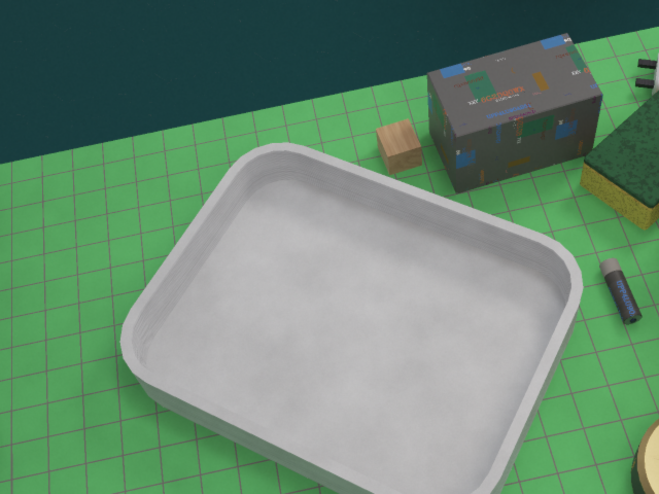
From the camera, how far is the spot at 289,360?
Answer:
About 71.3 centimetres.
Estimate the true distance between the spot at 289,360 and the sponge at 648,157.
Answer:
About 31.3 centimetres.
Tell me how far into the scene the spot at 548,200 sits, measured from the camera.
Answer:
About 76.5 centimetres.
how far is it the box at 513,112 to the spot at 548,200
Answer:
About 8.6 centimetres.
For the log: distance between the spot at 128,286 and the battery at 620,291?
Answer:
About 37.8 centimetres.
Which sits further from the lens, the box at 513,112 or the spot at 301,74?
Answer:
The spot at 301,74.
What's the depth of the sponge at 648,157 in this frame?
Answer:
About 73.2 centimetres.
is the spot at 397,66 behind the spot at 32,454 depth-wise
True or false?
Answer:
True.
